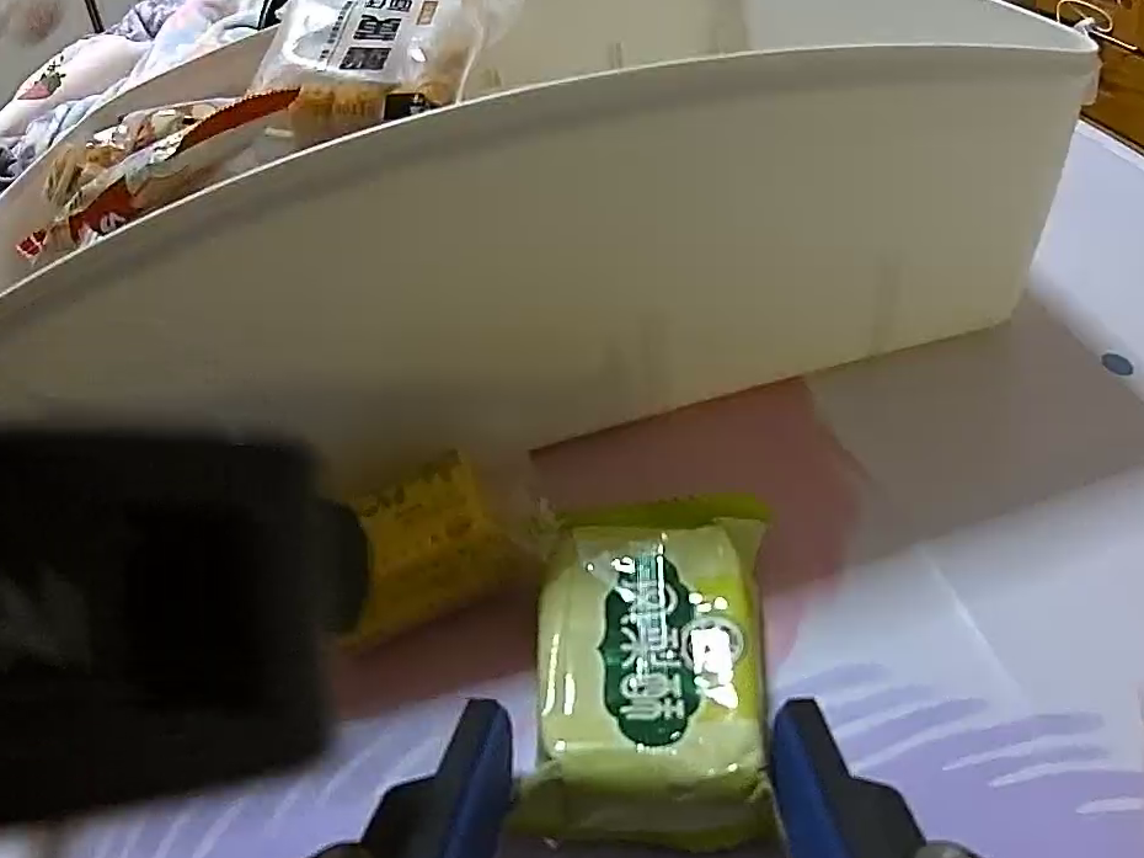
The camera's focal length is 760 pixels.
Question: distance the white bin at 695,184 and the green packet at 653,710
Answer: 9.5 cm

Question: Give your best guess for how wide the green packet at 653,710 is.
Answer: 3.7 cm

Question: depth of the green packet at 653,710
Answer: 11.7 cm

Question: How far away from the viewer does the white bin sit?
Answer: 13.2 cm

